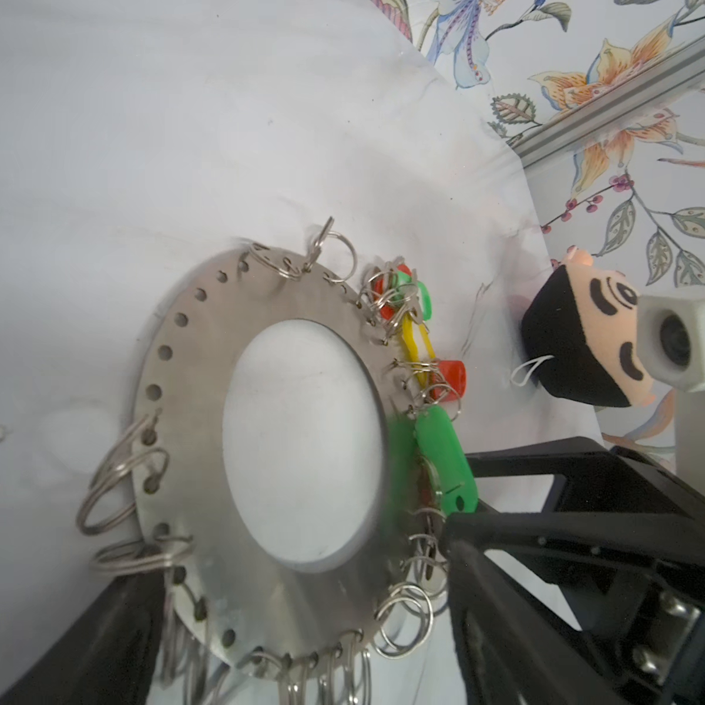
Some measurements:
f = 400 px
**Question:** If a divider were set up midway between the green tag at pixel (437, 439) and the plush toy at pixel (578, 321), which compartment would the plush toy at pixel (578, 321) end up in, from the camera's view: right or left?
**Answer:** Right

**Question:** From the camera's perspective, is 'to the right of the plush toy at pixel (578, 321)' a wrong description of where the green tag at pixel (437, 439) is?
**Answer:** Yes

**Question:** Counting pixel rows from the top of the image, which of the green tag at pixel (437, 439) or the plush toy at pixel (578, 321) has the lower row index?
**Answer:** The plush toy

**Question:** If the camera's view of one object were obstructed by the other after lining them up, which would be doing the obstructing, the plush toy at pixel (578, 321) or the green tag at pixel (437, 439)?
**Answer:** The green tag

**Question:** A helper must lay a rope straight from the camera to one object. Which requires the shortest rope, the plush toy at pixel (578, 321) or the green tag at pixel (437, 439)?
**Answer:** The green tag

